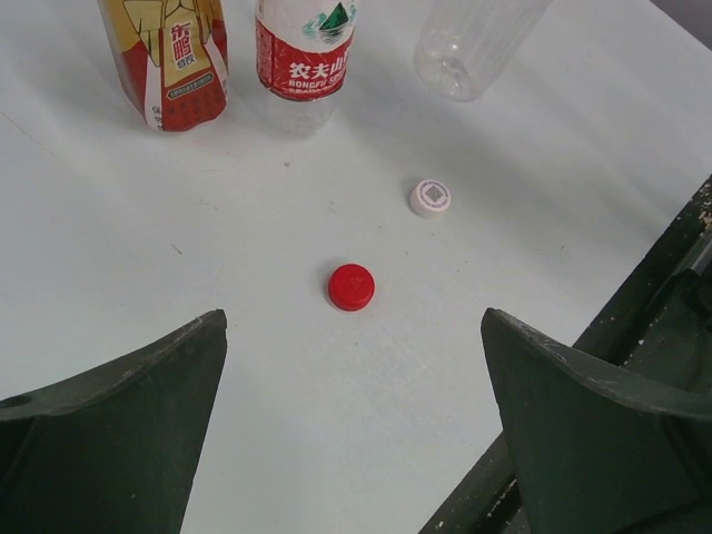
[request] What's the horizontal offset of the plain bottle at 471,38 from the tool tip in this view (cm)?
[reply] 11.6 centimeters right.
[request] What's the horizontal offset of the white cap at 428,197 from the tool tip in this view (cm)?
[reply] 5.6 centimeters right.
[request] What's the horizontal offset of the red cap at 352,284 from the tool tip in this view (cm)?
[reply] 0.3 centimeters left.
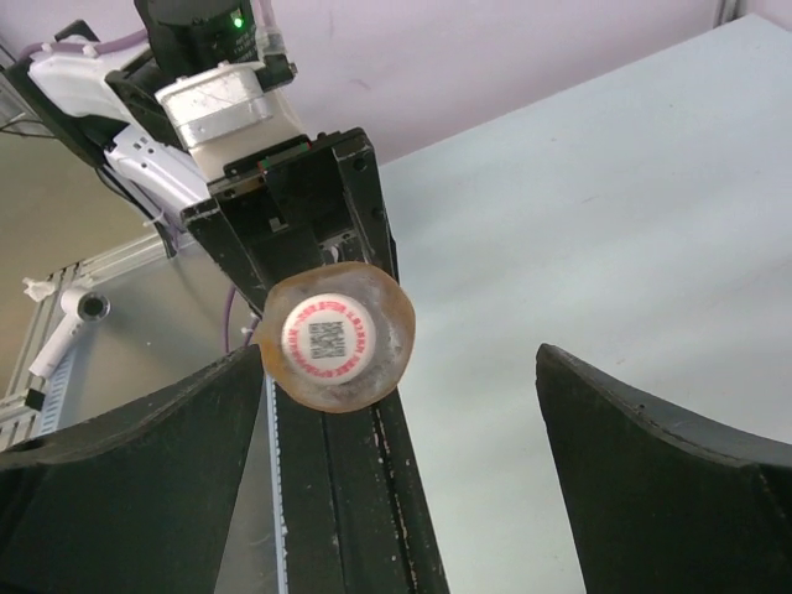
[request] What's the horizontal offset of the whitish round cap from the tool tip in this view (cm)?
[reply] 2.3 centimeters left.
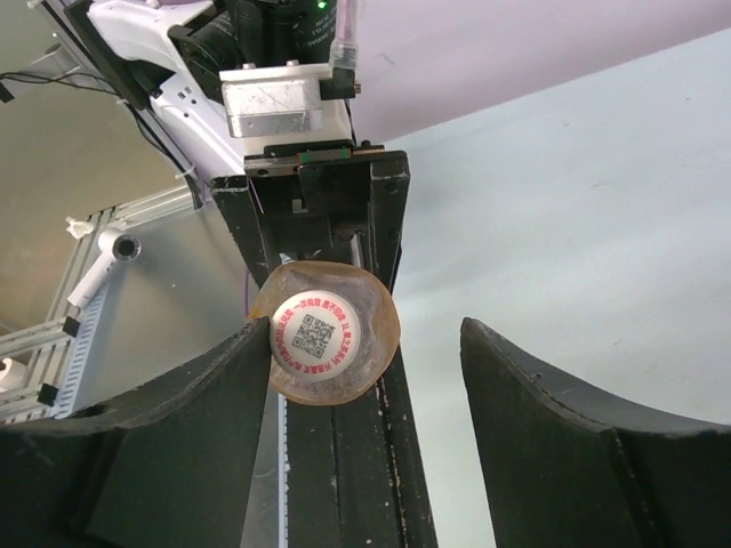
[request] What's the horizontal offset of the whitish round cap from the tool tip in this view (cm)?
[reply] 1.7 centimeters left.
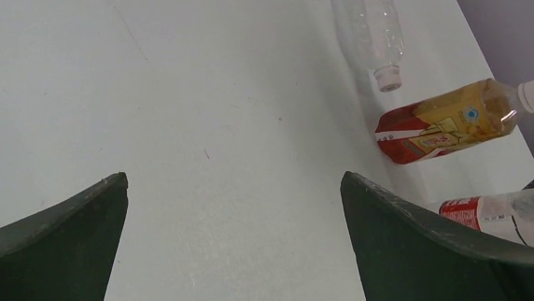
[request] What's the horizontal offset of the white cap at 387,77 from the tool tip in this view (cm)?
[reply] 19.7 centimeters right.
